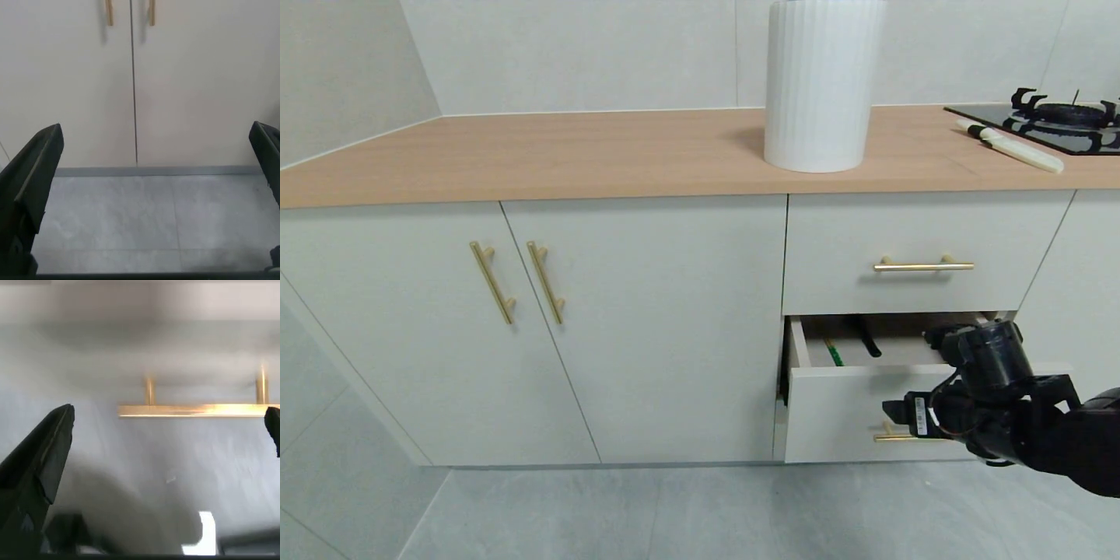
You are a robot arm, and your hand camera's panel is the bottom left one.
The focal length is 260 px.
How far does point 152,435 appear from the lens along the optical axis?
0.946 feet

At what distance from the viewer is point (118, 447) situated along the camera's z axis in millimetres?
296

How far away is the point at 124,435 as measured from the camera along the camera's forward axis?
293mm

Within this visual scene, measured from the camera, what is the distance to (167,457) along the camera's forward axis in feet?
0.953

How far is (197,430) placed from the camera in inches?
11.50

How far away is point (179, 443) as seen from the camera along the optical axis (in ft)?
0.956

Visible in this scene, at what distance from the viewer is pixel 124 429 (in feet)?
0.958

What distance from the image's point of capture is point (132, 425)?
29.0 centimetres

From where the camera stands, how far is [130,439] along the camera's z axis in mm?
292
